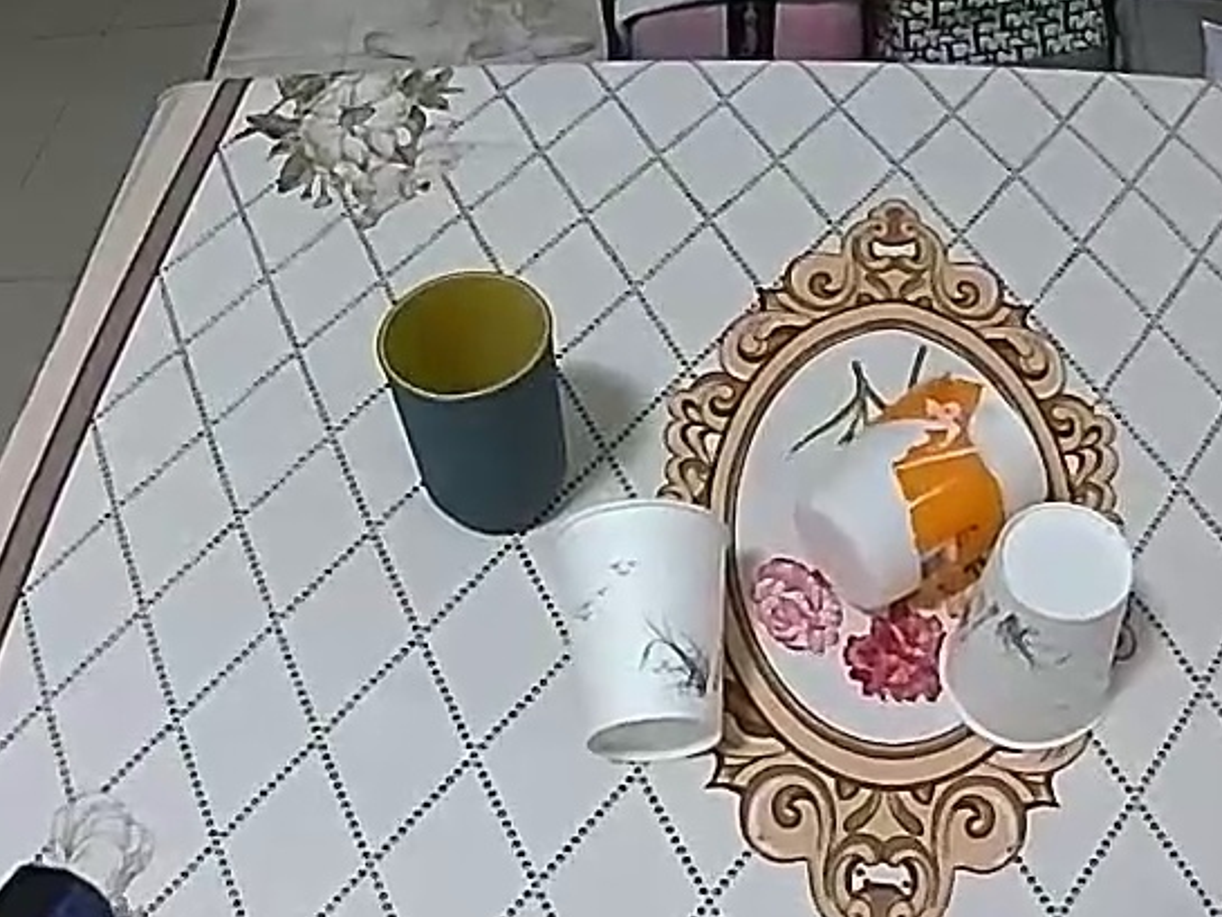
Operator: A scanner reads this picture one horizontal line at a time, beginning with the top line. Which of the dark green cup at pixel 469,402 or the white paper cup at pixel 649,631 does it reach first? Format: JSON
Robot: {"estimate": "the dark green cup"}
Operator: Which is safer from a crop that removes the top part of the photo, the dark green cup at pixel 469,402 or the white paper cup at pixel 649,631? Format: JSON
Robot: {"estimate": "the white paper cup"}
